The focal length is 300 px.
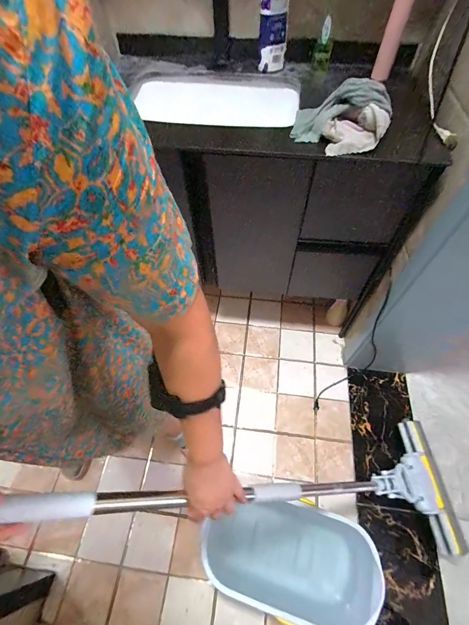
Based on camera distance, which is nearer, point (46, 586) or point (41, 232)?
point (41, 232)

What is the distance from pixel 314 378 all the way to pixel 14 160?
120.4 cm

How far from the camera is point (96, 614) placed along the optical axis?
838 mm

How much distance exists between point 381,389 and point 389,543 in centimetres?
50.2

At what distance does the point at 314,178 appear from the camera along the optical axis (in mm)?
748

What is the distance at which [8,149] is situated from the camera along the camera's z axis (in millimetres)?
129

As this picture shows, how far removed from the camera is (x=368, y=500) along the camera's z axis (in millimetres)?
972

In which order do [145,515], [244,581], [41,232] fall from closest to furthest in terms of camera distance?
[41,232] → [244,581] → [145,515]

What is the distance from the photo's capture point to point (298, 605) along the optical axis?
0.795m

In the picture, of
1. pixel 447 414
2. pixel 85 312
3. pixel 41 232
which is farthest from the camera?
pixel 447 414

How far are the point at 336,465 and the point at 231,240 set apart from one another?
2.918 feet

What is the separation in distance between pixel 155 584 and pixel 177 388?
908mm

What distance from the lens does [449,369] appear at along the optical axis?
4.097 ft

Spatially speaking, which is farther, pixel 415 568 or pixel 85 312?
pixel 415 568

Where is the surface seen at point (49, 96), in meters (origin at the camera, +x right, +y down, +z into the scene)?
(-0.077, -0.091, 0.126)

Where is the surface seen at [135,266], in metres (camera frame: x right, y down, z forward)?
(-0.073, -0.034, 0.218)

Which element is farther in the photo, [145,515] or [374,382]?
[374,382]

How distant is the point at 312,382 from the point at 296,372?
73 millimetres

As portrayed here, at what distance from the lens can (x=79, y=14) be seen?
132 mm

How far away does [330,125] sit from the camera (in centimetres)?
66.8

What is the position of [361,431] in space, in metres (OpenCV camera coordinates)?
(0.473, 0.445, 1.090)

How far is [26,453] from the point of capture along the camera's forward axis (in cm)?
56.7

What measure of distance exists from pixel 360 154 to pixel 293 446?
93.9 cm
